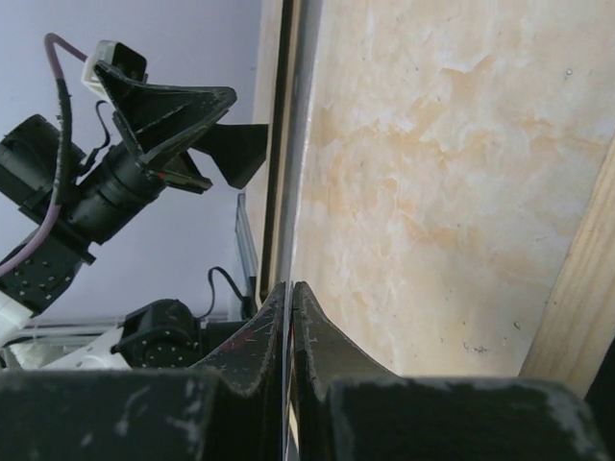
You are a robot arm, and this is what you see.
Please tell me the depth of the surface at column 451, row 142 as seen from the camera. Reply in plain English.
The camera sees the surface at column 451, row 142 at a depth of 15.1cm.
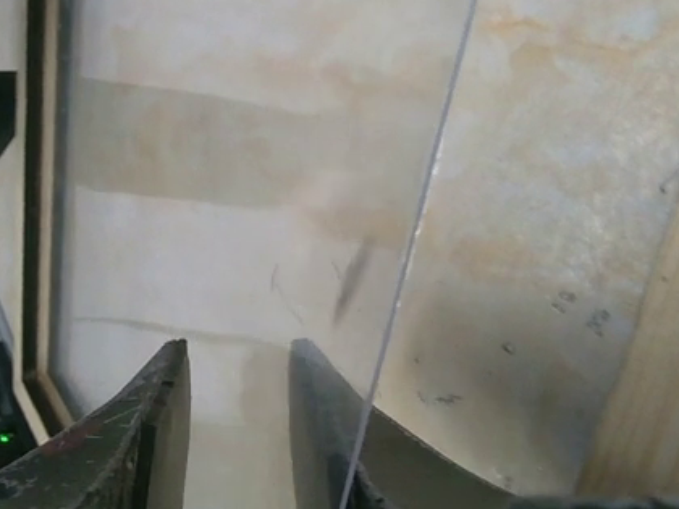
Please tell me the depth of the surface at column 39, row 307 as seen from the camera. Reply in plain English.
The camera sees the surface at column 39, row 307 at a depth of 35.9cm.
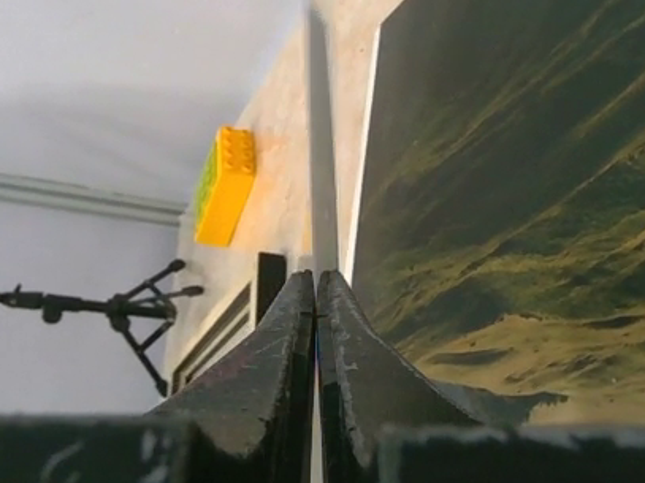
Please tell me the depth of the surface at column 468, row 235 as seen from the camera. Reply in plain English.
The camera sees the surface at column 468, row 235 at a depth of 25.5cm.
